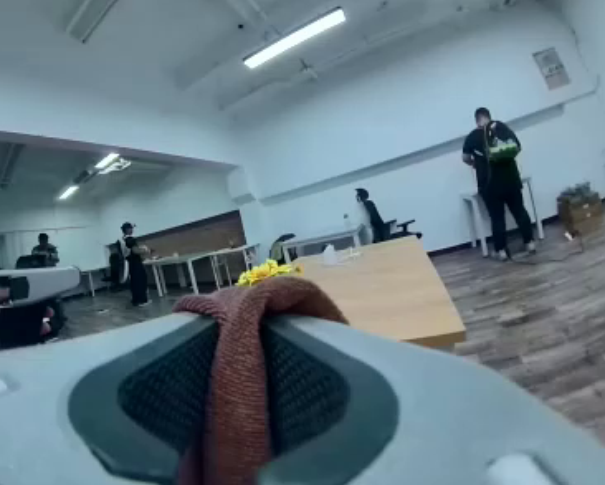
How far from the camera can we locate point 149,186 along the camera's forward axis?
4.914 metres

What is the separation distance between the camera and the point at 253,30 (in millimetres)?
2271

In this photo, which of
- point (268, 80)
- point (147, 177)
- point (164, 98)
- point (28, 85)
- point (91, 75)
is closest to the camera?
point (28, 85)

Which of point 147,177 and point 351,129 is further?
point 147,177

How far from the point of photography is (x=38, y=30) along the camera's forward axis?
3.033 feet

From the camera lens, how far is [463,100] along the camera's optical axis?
2861 millimetres

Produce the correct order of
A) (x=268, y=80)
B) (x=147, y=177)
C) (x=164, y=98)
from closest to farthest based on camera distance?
(x=164, y=98) → (x=268, y=80) → (x=147, y=177)

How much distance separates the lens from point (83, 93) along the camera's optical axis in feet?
4.908

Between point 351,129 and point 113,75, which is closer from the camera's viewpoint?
point 113,75

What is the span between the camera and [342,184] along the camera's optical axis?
146.89 inches

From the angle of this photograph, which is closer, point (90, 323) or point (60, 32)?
point (60, 32)

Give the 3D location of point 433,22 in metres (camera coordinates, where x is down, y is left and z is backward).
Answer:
(-2.824, -2.020, -2.555)

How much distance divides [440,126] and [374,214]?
1.550 meters

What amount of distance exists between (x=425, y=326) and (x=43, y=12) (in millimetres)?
3484

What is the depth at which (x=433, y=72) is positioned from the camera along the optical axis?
112.74 inches

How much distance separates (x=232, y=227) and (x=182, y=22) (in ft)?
11.134

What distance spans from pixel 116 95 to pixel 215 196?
2.691 m

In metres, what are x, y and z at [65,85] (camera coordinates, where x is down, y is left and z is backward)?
(-1.349, 2.117, -1.308)

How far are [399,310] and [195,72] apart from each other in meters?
3.475

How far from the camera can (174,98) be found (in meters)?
2.645

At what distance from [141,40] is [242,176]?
2.526 meters

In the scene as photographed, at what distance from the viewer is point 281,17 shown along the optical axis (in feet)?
6.877

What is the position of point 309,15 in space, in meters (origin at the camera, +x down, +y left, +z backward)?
(-2.528, -0.227, -2.163)
